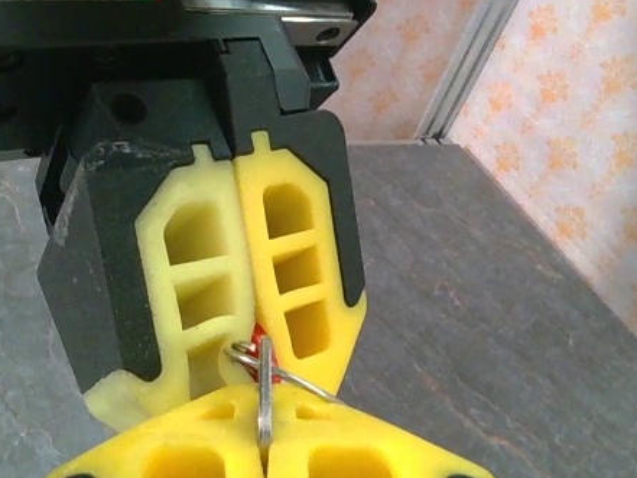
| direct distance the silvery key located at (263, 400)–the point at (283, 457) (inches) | 0.4 |
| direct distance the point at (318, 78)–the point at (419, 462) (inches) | 4.1 |
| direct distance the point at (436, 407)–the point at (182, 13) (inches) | 20.4 |
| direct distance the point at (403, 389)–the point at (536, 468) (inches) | 5.3 |
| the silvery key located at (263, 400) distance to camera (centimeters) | 7.9 |
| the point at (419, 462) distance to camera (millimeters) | 70 |
